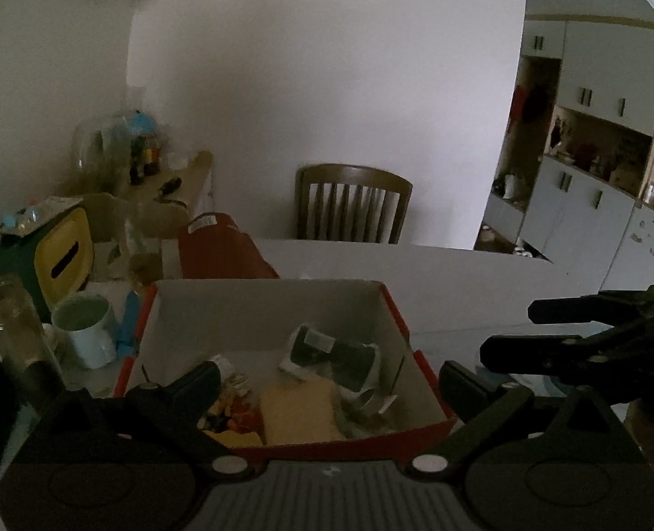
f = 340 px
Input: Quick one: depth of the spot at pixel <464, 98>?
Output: Around 1.21 meters
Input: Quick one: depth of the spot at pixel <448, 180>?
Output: Around 1.39 meters
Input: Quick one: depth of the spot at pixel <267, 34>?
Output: Around 0.99 meters
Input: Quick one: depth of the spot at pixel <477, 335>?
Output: Around 0.51 meters
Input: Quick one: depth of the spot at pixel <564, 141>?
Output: Around 2.23 meters
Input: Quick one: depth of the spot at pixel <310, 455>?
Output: Around 0.23 meters
